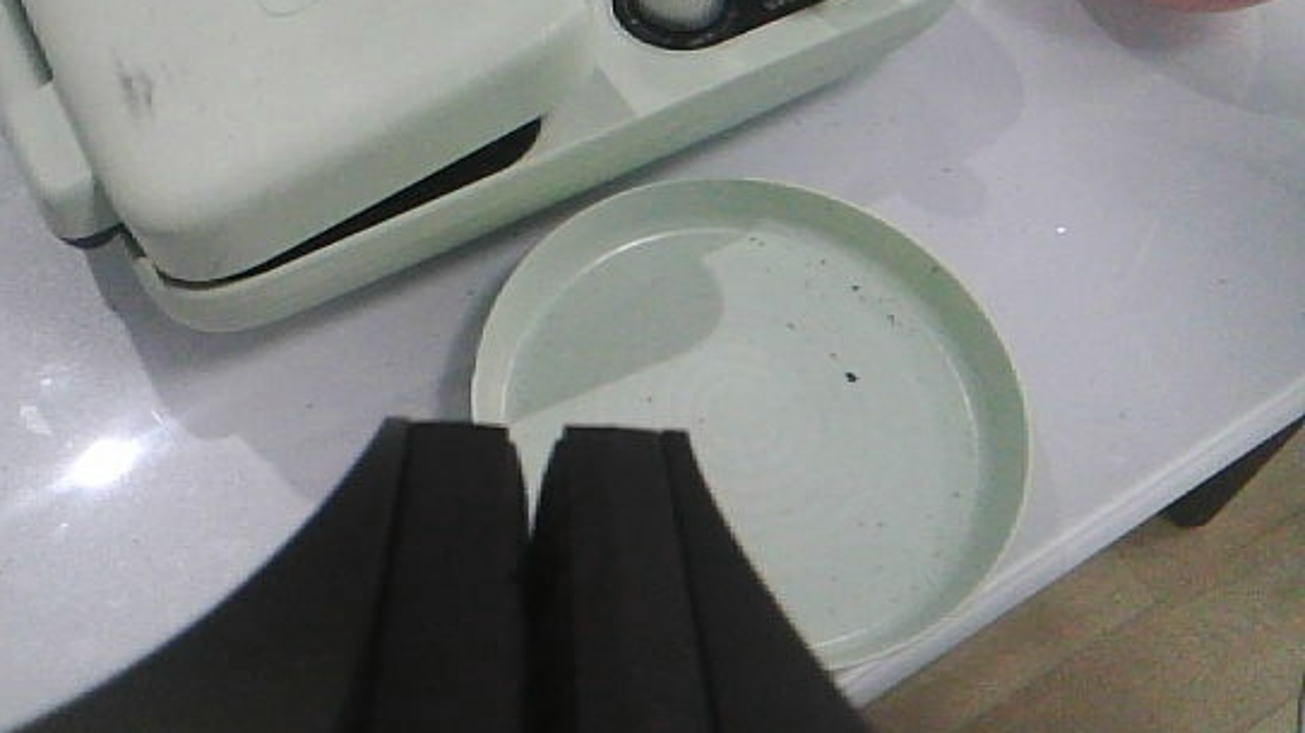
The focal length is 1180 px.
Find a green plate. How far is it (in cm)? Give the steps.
Position in the image: (758, 318)
Opposite edges: (536, 248), (1008, 537)
Span in pixels = sqrt((1008 - 536)^2 + (537 - 248)^2) = 553 px
Real span ≈ 18.3 cm
Distance from the camera = focal length * real span / span in pixels = 1180 * 18.3 / 553 = 39.0 cm
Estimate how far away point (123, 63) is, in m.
0.37
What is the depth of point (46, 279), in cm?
44.5
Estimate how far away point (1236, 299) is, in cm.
44.5
